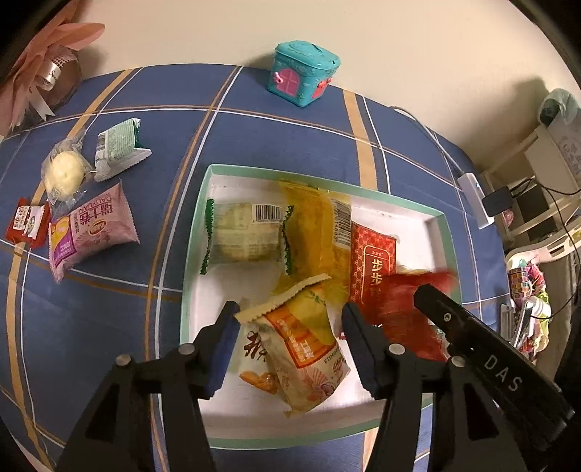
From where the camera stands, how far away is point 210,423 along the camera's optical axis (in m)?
0.133

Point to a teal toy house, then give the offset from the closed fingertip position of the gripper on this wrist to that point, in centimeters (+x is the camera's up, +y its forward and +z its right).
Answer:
(305,73), offset (26.1, 8.9, 2.1)

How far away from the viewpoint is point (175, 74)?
0.810 feet

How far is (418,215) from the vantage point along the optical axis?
0.823ft

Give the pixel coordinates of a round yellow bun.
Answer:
(65, 171)

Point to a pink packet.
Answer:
(91, 232)

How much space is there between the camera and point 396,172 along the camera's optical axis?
0.919 ft

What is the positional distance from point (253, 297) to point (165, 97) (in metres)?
0.297

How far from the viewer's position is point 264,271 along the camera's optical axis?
0.186m

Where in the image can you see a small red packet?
[27,225]

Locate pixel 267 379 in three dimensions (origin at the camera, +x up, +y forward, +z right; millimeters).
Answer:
(-94, 142, -16)

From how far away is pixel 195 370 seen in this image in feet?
0.214

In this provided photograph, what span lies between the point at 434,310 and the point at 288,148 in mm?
220

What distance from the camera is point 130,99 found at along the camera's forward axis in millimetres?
211

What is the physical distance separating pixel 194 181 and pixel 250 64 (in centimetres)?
27.6

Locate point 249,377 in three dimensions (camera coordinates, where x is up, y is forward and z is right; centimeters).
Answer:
(-9.1, 13.9, -2.8)

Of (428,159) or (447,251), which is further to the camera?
(428,159)

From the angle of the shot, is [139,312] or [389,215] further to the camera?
[389,215]

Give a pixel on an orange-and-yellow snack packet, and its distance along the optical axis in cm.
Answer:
(301,345), 12.7 cm

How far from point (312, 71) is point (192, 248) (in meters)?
0.253

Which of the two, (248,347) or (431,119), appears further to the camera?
(431,119)

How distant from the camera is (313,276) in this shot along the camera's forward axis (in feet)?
0.513

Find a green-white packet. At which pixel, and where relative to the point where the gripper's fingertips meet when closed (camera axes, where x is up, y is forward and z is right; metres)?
(116, 149), offset (0.138, 0.029, -0.177)
